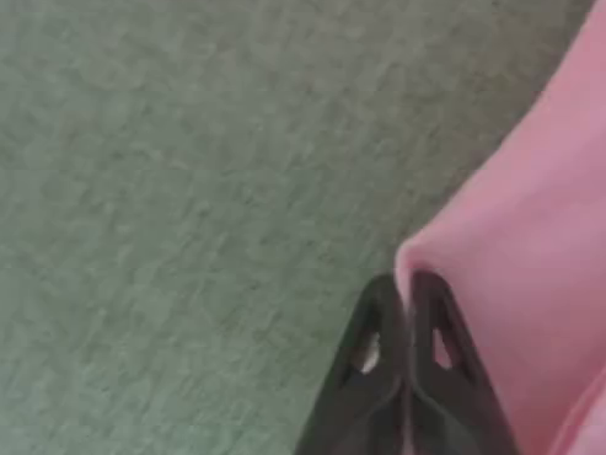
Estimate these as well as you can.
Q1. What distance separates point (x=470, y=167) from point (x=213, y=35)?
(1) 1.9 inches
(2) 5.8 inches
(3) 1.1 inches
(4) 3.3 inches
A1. 1

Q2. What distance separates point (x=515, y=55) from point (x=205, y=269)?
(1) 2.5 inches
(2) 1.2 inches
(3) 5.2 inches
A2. 1

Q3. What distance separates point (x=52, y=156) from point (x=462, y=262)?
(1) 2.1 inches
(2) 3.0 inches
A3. 2

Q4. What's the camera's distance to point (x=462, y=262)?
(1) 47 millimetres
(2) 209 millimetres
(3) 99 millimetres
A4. 3

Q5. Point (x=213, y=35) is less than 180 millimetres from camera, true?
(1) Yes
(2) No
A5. 1

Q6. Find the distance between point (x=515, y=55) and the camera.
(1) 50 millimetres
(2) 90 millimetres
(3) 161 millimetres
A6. 2

